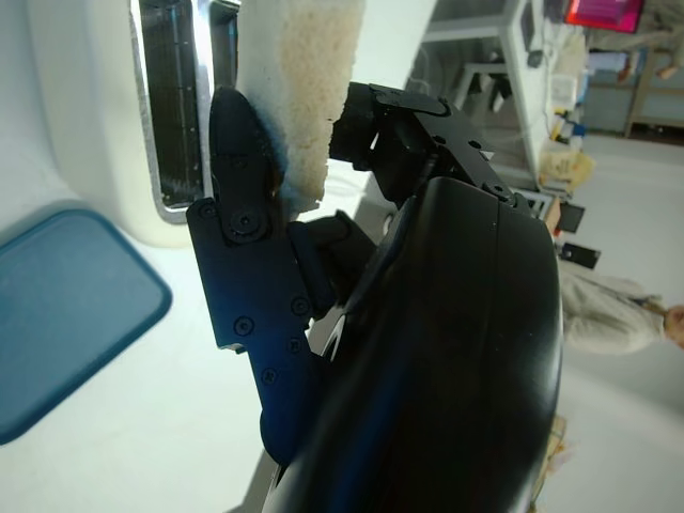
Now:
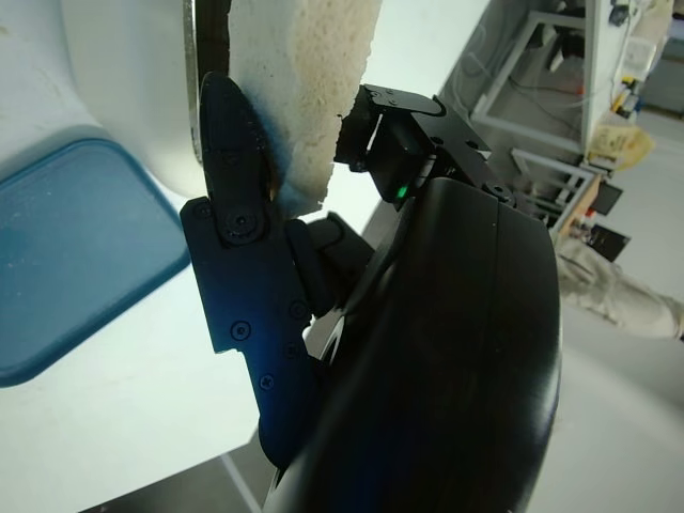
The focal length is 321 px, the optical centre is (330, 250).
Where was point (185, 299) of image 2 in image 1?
[164, 351]
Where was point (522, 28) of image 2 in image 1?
[460, 78]
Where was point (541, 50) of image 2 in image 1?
[482, 95]
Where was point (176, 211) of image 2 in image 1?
[151, 265]
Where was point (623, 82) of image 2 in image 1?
[556, 113]
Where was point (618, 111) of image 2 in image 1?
[557, 139]
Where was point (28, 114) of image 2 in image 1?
[16, 195]
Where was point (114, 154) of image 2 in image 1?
[92, 221]
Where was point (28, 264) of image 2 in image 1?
[14, 326]
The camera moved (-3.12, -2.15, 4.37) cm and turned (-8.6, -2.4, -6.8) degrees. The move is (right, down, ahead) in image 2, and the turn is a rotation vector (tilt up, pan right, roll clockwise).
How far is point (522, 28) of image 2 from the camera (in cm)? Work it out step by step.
In image 1: (460, 78)
Lens distortion: small
Without the rotation = (460, 78) rotated by (8.6, 2.4, 6.8) degrees = (515, 26)
Shift in x = 515 − 522 = -7 px, too small to triangulate
Estimated depth ≈ 214.3 cm
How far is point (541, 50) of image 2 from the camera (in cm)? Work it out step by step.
In image 1: (482, 95)
Lens distortion: small
Without the rotation = (482, 95) rotated by (8.6, 2.4, 6.8) degrees = (536, 49)
Shift in x = 536 − 541 = -5 px, too small to triangulate
Estimated depth ≈ 240.6 cm
